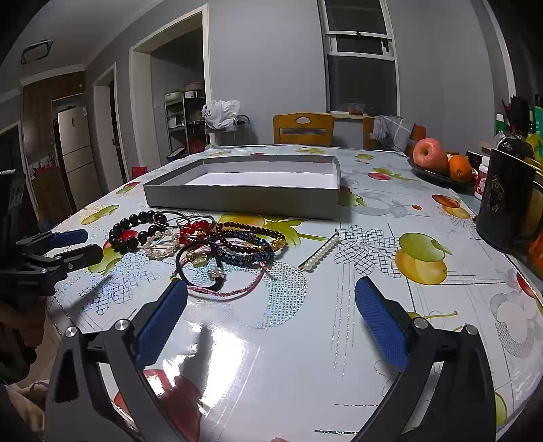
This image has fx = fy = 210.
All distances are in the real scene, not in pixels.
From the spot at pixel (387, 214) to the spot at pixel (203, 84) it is 297 cm.
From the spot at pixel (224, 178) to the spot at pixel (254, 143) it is 126 cm.
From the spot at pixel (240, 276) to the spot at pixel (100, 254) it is 14 cm.
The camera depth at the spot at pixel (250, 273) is 16 cm.
